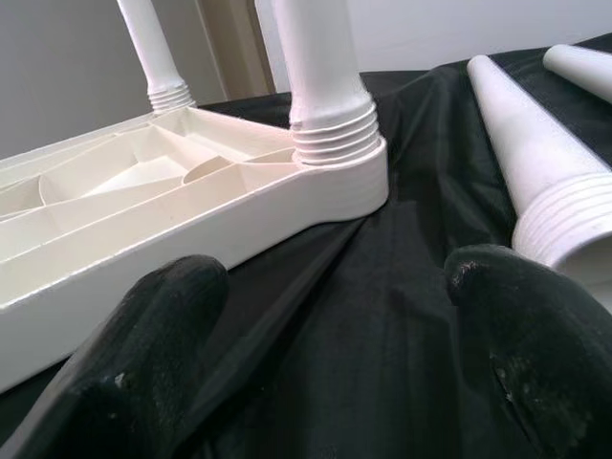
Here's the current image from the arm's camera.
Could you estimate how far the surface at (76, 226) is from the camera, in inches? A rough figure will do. 9
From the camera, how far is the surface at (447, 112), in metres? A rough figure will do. 0.30
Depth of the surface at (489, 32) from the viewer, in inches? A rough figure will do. 18
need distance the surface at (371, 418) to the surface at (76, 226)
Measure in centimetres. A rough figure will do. 21
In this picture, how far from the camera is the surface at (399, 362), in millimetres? 123
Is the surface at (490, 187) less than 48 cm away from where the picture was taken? yes
